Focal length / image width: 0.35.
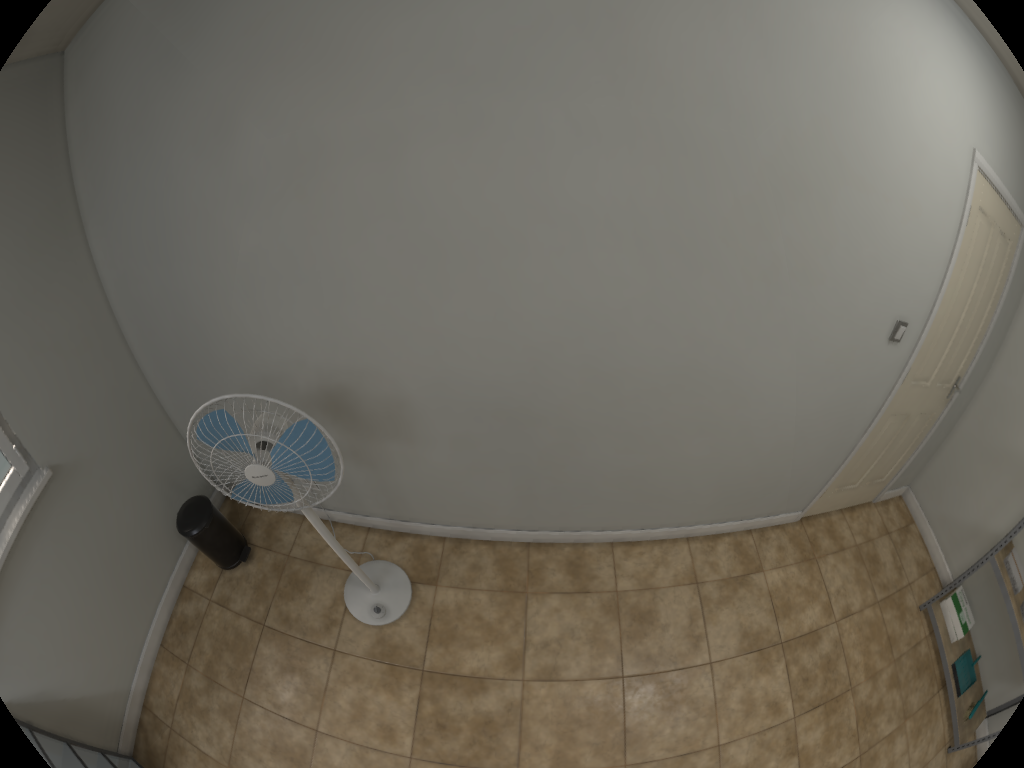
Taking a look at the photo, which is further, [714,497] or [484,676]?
[714,497]

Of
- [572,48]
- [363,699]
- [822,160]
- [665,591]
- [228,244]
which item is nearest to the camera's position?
[572,48]

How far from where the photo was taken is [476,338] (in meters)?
0.930

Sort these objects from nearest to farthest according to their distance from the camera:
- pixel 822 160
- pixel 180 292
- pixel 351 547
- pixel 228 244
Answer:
pixel 822 160 → pixel 228 244 → pixel 180 292 → pixel 351 547

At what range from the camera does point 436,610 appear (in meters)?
1.319

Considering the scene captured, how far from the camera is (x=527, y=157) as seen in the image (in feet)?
2.108

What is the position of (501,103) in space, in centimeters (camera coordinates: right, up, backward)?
(-2.1, 55.9, -57.0)

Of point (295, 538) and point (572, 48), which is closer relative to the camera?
point (572, 48)

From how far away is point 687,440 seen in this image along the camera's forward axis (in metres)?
1.132

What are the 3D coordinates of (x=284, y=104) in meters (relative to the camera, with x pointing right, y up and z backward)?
(-0.524, 0.644, -0.537)

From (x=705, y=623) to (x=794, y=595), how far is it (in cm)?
55.4

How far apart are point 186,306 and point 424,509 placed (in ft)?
4.156

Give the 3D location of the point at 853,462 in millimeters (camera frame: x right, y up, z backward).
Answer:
(1729, -398, -1220)

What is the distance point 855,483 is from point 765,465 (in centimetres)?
96.9

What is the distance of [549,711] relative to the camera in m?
0.972

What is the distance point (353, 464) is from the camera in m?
1.319

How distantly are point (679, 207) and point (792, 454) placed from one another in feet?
3.817

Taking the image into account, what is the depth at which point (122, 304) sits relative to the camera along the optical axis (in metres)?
0.862

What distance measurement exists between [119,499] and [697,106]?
8.185 ft

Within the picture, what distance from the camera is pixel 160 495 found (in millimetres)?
1165

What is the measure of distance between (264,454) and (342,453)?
25.31 inches

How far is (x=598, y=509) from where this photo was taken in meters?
1.412
